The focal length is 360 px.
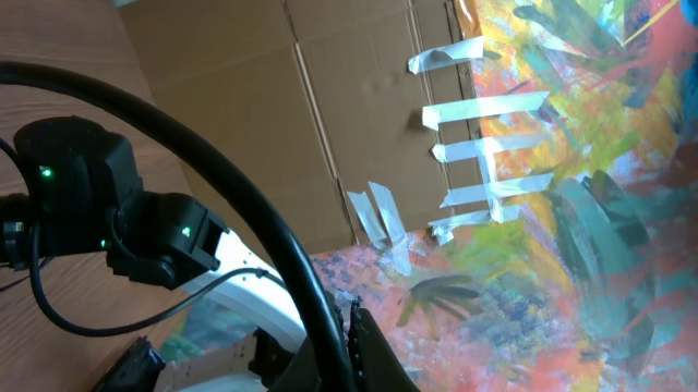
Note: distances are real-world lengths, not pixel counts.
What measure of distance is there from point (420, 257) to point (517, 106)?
514mm

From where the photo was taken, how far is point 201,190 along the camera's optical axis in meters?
1.055

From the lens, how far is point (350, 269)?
112.7 centimetres

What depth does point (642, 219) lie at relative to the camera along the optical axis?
3.367 ft

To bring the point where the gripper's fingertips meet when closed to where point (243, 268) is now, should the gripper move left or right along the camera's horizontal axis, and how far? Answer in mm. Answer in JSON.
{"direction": "left", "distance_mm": 113}

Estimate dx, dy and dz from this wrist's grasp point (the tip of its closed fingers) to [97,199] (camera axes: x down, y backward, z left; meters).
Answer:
(-0.031, -0.197, 0.209)

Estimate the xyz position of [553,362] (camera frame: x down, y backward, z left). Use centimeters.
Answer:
(56.8, -120.3, -69.7)

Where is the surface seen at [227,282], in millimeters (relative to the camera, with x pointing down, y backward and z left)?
(88, -362, 125)

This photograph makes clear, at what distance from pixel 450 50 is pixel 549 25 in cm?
25.1

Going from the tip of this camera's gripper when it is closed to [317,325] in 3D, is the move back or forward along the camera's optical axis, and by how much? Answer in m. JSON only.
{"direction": "back", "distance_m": 0.028}

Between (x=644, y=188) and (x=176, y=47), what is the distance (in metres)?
1.356

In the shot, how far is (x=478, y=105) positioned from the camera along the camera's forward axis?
948 mm

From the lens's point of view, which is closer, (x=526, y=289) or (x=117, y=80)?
(x=117, y=80)

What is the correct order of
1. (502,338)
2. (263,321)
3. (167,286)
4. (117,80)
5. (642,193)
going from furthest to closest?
(502,338) > (642,193) > (117,80) > (263,321) > (167,286)

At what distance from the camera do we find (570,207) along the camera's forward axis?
1.028 meters

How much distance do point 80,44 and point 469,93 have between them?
3.033 ft

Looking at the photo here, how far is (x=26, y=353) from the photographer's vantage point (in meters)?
0.526

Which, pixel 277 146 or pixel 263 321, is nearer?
pixel 263 321

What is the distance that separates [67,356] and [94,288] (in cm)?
12.2

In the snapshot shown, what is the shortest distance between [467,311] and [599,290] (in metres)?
0.413

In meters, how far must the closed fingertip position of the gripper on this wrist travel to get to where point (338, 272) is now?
1.060

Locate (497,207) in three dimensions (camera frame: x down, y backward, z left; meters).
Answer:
(0.031, -1.038, -0.434)

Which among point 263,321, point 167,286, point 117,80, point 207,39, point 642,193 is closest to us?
point 167,286

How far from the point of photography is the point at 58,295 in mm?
590

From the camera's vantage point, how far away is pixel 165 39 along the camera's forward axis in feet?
3.070

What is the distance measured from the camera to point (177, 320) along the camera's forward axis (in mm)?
866

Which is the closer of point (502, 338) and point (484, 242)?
point (484, 242)
